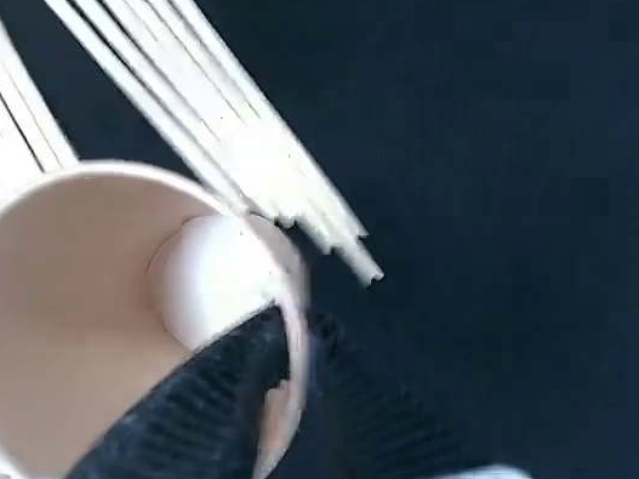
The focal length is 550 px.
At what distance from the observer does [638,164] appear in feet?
0.83

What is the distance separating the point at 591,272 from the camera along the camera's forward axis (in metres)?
0.25

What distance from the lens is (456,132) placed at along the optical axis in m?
0.23

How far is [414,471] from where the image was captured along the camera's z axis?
87mm

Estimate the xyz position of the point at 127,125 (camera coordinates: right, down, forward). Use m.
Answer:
(-0.071, -0.042, 0.208)

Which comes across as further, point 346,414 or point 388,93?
point 388,93

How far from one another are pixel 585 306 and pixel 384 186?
0.370 ft

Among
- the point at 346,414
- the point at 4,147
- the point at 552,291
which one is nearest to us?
the point at 346,414

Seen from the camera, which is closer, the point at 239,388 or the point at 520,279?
the point at 239,388

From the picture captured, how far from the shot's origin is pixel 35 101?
0.657 ft

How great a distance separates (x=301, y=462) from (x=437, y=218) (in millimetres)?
121

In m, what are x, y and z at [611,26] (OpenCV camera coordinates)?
(0.131, -0.096, 0.246)

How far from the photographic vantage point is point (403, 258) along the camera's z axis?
0.768ft

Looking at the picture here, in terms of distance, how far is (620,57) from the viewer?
248 mm

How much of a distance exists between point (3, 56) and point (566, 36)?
22.5 centimetres

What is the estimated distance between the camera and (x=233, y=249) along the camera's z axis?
0.676 feet

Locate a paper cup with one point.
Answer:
(95, 304)

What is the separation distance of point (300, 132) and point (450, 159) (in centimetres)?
6.6
